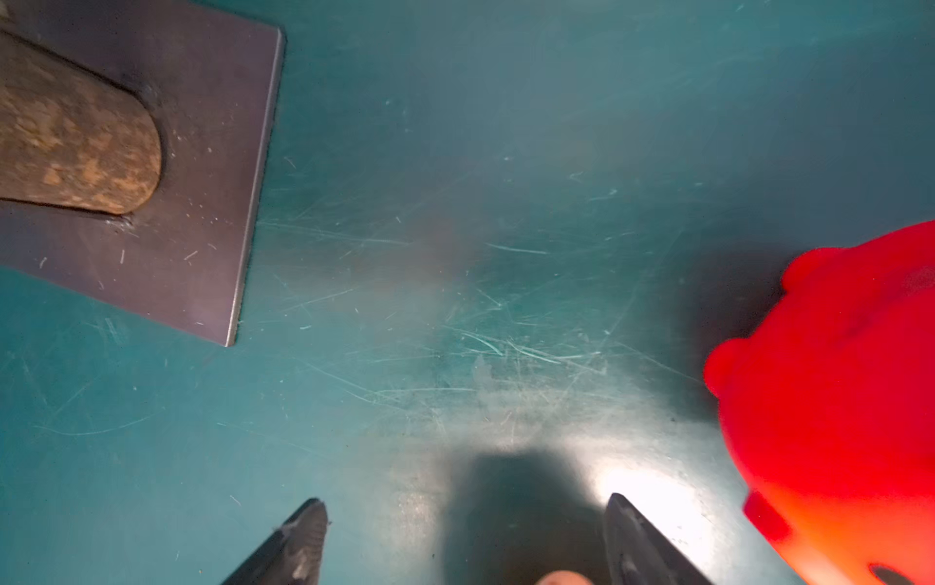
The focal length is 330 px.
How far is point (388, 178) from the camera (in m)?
0.16
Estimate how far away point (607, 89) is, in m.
0.14
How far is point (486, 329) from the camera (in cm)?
16.2
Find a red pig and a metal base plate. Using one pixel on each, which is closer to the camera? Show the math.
Red pig: at (829, 405), depth ≈ 9.1 cm
Metal base plate: at (202, 203), depth ≈ 16.6 cm
Comparison: 9.1 < 16.6
Closer to the camera: red pig
